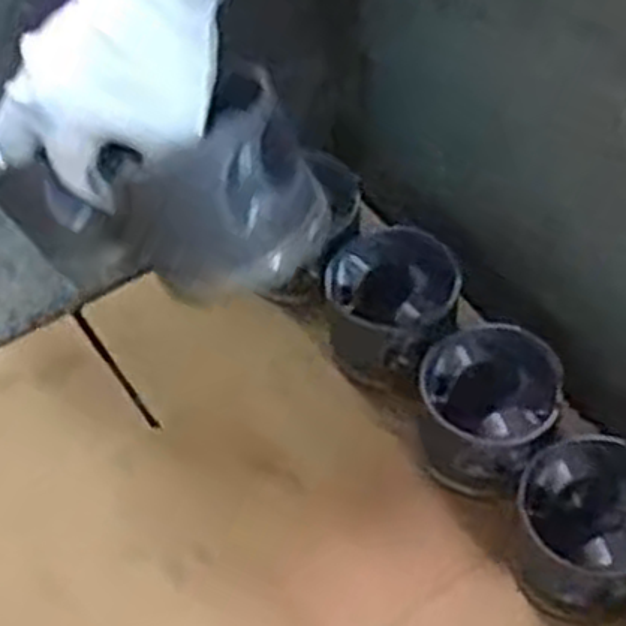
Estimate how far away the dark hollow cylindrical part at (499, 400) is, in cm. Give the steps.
Edges: (490, 322), (490, 496)
Real size ≈ 11.4 cm
Size in the image = 496 − 322 = 174 px
Focal length ≈ 1070 px
Distance from the camera = focal length × real size / size in the image = 1070 × 11.4 / 174 = 70.1 cm
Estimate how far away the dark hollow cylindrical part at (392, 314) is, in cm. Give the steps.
Edges: (387, 227), (386, 384)
Real size ≈ 10.9 cm
Size in the image = √((387 − 386)² + (384 − 227)²) = 157 px
Distance from the camera = focal length × real size / size in the image = 1070 × 10.9 / 157 = 74.3 cm
